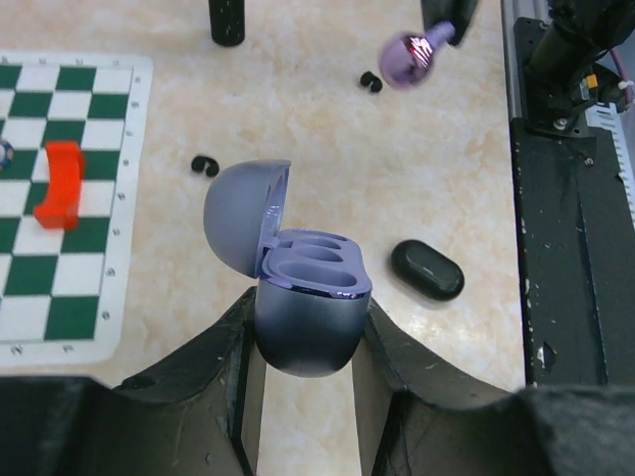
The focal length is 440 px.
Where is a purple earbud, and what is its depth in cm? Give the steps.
Pixel: (409, 50)
Opposite edges: (394, 37), (432, 62)
Size in the image = √((432 - 394)² + (62 - 37)²) = 45 px
Actual size ≈ 1.5 cm
Depth = focal length · actual size / size in the image = 440 · 1.5 / 45 = 14.7 cm
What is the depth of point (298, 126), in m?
0.460
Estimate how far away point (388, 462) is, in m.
0.066
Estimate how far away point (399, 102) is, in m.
0.491
